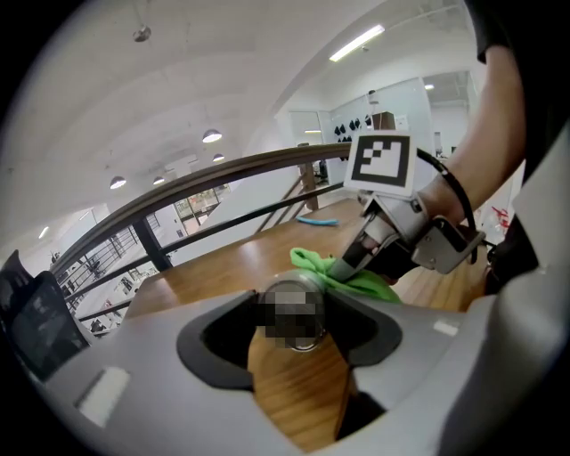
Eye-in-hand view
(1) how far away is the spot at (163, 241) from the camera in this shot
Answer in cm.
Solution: 413.5 cm
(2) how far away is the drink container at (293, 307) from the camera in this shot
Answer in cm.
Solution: 7.7 cm
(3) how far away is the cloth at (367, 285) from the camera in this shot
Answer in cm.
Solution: 13.6 cm
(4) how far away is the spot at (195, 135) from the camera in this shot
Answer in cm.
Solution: 344.5 cm
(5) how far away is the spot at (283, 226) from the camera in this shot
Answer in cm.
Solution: 50.0 cm
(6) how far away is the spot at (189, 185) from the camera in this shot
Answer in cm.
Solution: 40.9 cm
